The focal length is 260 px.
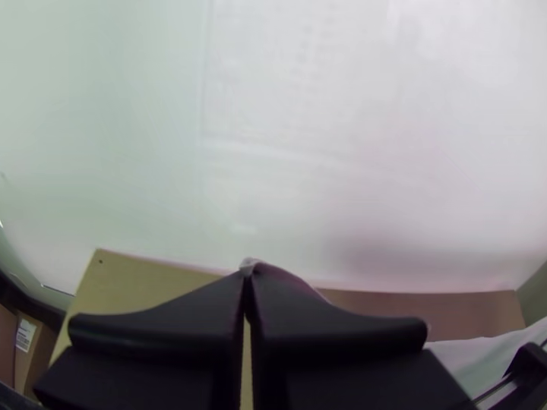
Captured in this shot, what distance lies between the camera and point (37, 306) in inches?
32.59

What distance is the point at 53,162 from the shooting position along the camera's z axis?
1.003 feet

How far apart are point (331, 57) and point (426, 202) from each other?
0.888ft

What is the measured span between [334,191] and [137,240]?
0.347 metres

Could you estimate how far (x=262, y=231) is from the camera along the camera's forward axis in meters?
0.411

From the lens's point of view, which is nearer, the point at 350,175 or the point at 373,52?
the point at 373,52

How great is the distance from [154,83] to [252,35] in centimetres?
11.9

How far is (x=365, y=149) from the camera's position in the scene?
0.309 metres

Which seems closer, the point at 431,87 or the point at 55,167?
the point at 431,87

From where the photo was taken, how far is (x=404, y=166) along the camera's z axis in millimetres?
325

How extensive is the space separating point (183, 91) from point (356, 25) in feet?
0.646

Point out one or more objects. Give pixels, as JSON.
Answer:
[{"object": "shirt", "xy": [501, 357]}]

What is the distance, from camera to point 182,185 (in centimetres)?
34.7

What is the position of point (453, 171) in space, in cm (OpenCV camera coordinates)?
(27.5, -5.1, 32.7)

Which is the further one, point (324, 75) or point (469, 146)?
point (469, 146)

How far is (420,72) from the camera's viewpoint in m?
0.236

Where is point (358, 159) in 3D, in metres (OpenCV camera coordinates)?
(0.110, -0.057, 0.320)

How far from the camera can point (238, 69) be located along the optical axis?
242 mm
